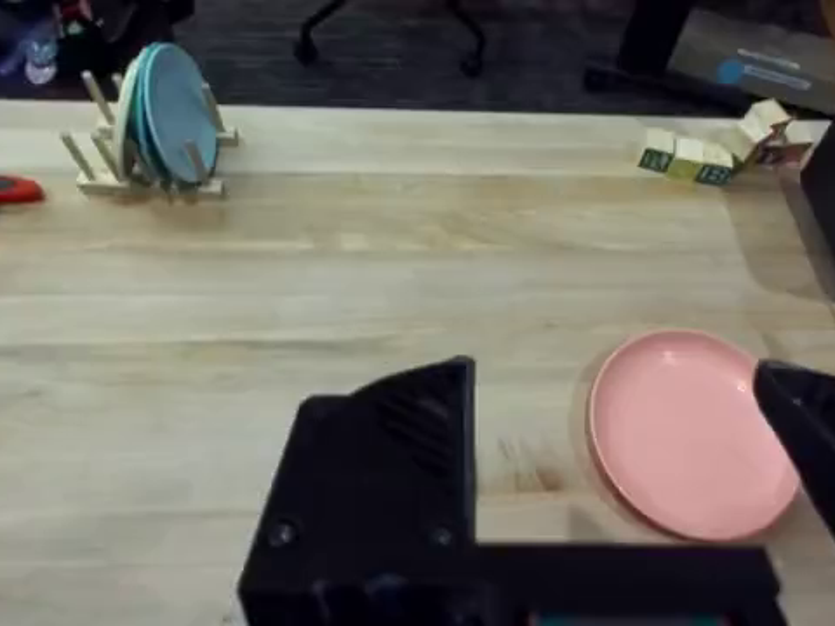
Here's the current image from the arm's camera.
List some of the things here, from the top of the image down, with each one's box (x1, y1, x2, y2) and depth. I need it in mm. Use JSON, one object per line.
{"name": "blue plate", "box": [141, 43, 217, 184], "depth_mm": 556}
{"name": "blue plate", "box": [130, 43, 169, 181], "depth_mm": 516}
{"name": "wooden toy block", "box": [755, 122, 812, 165], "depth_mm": 674}
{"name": "wooden toy block", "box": [638, 129, 677, 174], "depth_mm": 658}
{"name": "wooden toy block", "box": [666, 137, 705, 181], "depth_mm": 658}
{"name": "wooden toy block", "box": [696, 143, 736, 186], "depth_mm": 653}
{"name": "pink plate", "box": [588, 330, 800, 541], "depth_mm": 543}

